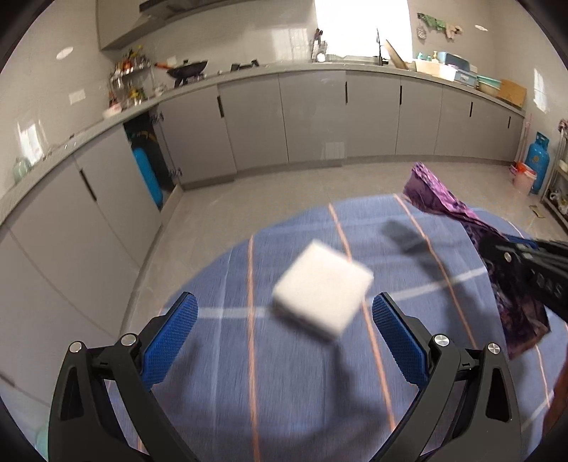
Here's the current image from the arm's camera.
What's the z-distance of the white foam block from the camera? A rough figure will do.
about 6 inches
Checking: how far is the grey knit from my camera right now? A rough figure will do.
I don't see any grey knit in this image.
How far is the surface at (327, 306) from me, looking through this camera? A rough figure will do.
about 6 inches
Is the camera more than 7.5 inches away from the blue worktop at (284, 408)? Write 1 for yes and 0 for no.
0
